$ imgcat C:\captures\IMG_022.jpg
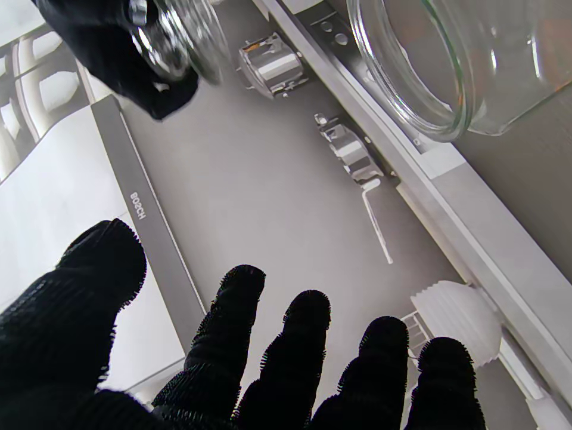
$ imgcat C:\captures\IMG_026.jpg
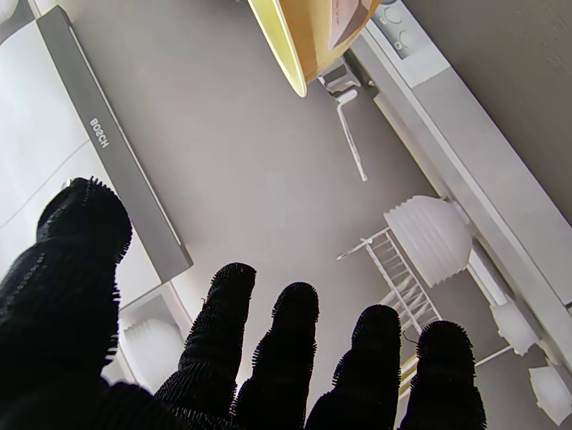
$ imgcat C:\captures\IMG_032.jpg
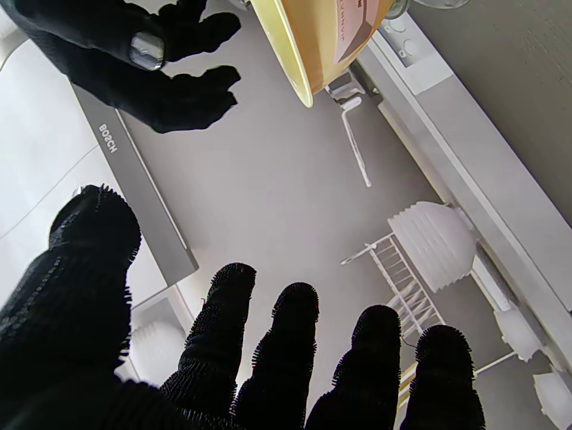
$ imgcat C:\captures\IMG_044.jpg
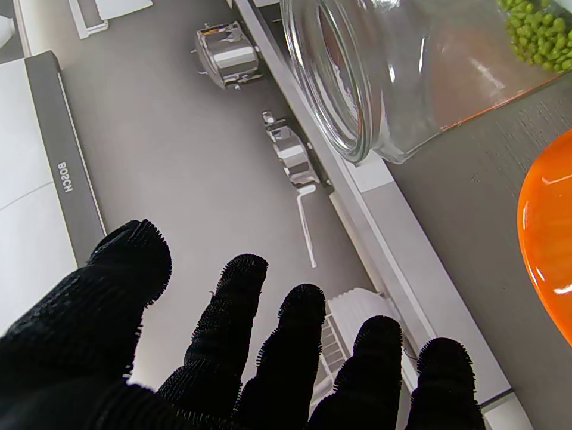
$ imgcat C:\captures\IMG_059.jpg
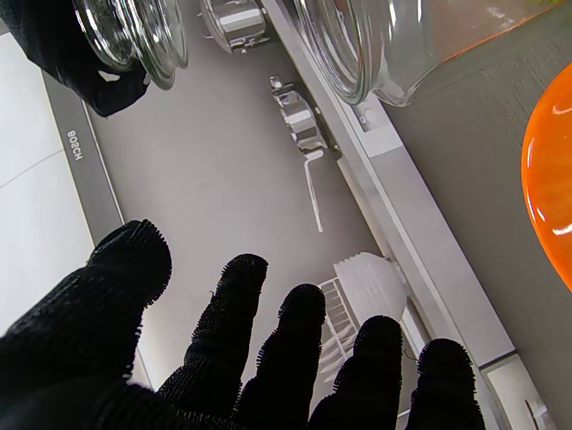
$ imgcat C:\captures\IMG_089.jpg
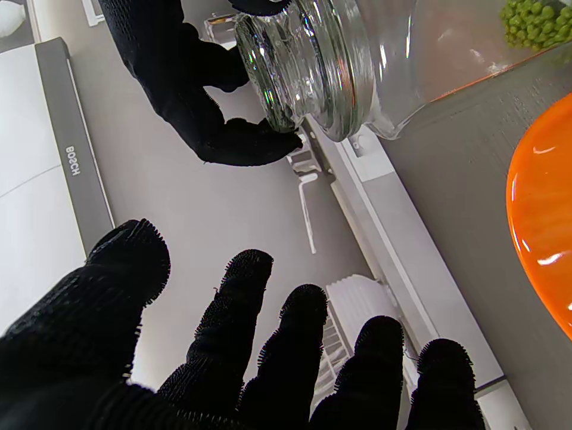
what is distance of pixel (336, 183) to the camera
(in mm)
521 mm
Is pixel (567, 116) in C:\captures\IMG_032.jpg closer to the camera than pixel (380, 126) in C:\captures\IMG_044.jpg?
no
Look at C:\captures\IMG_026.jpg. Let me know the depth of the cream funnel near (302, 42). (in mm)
117 mm
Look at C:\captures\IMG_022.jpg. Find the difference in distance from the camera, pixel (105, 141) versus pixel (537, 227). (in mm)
134 mm
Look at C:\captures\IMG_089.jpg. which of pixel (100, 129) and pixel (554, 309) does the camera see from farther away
pixel (100, 129)
